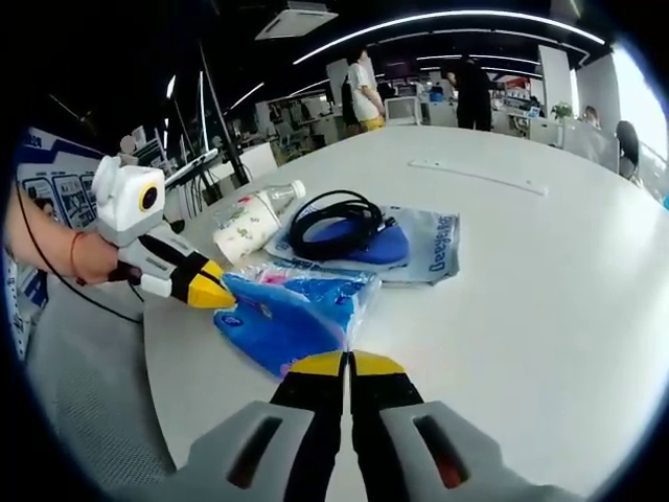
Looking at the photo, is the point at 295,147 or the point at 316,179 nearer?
the point at 316,179

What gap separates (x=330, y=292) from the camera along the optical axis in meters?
0.168

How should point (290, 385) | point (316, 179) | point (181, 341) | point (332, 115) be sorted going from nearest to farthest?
point (290, 385) < point (181, 341) < point (316, 179) < point (332, 115)

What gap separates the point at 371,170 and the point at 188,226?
1.602 ft

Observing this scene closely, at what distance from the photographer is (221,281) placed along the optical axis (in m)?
0.185

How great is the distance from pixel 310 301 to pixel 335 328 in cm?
3.2

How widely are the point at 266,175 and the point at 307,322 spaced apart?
0.630 meters

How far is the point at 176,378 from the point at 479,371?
266 mm

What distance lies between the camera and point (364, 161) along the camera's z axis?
1.673 feet

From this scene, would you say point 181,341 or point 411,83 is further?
point 411,83

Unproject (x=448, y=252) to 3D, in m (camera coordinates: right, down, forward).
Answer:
(0.091, -0.002, 0.178)

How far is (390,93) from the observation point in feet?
7.631

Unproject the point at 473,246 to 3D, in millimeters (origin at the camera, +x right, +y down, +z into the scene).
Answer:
(136, -9, 206)

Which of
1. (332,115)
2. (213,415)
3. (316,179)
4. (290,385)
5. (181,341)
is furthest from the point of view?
(332,115)

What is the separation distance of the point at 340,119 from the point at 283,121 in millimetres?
1669

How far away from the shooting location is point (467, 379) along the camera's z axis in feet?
0.366

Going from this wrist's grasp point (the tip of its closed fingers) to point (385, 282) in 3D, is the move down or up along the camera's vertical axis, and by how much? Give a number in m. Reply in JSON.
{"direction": "up", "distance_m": 0.030}

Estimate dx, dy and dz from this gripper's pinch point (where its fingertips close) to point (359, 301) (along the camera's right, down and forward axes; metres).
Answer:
(-0.001, -0.021, 0.031)

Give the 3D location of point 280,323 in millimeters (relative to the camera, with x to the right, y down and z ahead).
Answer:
(-50, 54, 162)

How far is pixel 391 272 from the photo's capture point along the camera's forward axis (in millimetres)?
194

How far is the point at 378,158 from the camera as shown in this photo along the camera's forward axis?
20.14 inches

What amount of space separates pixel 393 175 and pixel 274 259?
11.03 inches

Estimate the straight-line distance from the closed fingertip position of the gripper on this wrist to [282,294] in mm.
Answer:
72

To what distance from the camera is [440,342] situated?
139 mm

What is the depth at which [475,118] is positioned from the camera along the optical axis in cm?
172.2

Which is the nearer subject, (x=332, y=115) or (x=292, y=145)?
(x=332, y=115)

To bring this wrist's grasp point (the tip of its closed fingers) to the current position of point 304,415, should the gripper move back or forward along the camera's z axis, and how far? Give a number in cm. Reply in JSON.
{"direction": "back", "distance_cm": 7.4}
